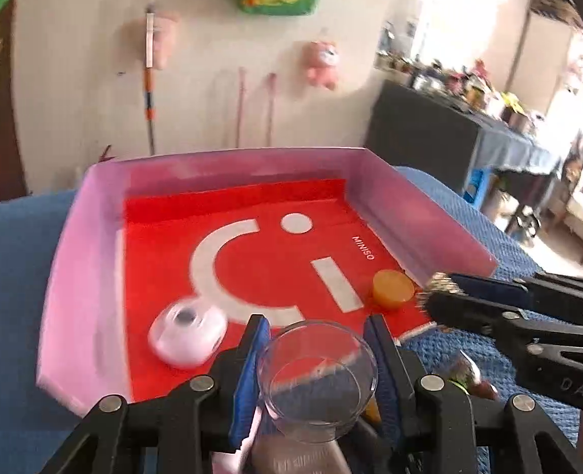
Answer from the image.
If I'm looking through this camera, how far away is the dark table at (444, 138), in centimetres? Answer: That's 118.7 centimetres.
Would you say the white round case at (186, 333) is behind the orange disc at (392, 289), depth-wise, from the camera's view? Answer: no
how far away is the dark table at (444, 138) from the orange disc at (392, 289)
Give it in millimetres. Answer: That's roughly 1196 millimetres.
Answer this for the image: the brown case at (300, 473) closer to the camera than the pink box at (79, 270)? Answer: yes
